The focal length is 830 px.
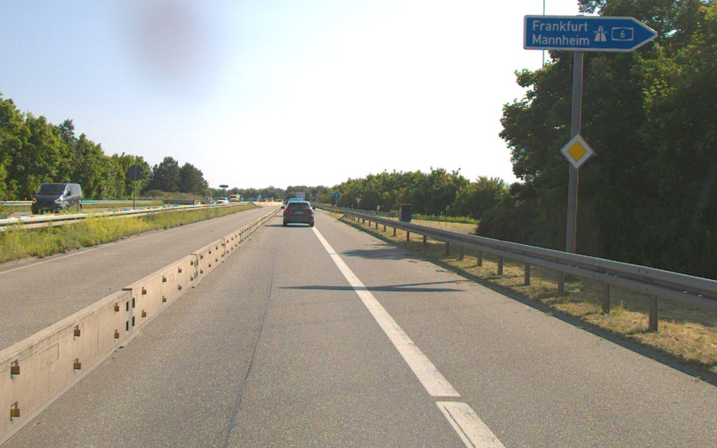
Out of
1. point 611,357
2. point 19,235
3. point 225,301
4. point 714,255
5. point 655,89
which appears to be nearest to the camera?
point 611,357

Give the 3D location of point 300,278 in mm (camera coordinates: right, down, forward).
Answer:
(-1171, 1055, 16742)

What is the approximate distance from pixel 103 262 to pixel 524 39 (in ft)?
36.6

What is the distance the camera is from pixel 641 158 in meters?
29.4

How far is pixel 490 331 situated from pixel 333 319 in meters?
2.12

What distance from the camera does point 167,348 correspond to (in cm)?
875

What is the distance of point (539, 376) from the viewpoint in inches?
303

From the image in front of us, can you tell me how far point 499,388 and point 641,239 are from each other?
744 inches

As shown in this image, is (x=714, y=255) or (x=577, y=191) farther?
(x=577, y=191)

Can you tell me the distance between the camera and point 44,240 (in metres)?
21.3

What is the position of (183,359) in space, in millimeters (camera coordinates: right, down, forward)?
(-1742, 1284, 8184)

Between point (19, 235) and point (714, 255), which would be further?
point (714, 255)

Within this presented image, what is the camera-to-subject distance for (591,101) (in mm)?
31160

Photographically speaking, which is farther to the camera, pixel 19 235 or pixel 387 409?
pixel 19 235

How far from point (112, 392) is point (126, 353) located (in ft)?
5.54

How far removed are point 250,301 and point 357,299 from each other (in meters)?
1.74

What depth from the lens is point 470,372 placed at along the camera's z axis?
7802 millimetres

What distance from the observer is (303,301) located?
1304 centimetres

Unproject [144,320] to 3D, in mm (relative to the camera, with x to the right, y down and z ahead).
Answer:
(-2503, 1076, 9581)

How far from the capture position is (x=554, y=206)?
29524mm

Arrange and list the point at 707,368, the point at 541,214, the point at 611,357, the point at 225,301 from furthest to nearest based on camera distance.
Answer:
the point at 541,214 → the point at 225,301 → the point at 611,357 → the point at 707,368

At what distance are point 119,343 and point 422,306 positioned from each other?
18.4ft

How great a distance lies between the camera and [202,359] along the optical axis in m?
8.24
